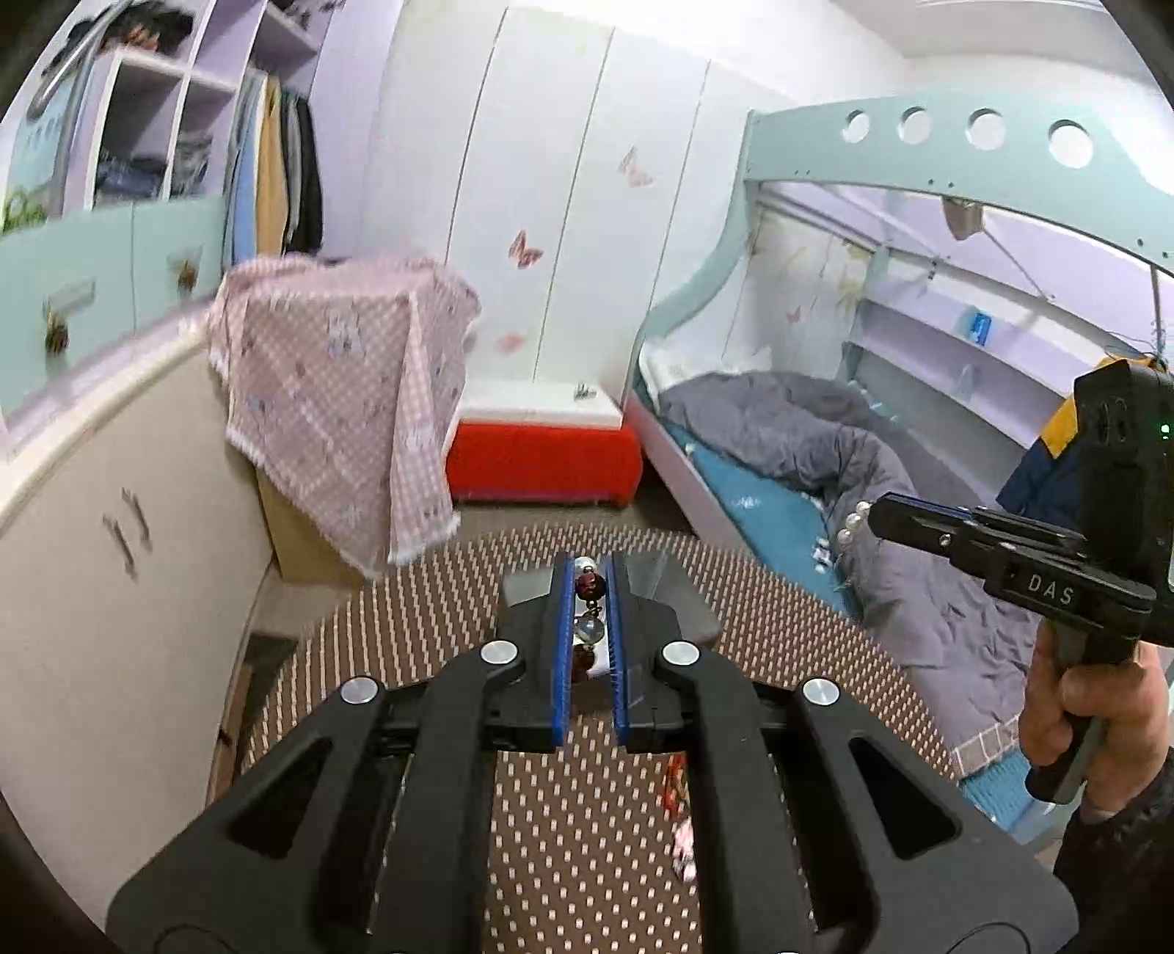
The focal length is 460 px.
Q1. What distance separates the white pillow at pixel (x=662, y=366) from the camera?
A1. About 164.7 cm

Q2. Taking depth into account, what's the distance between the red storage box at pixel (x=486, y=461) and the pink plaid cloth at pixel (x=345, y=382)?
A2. About 66.0 cm

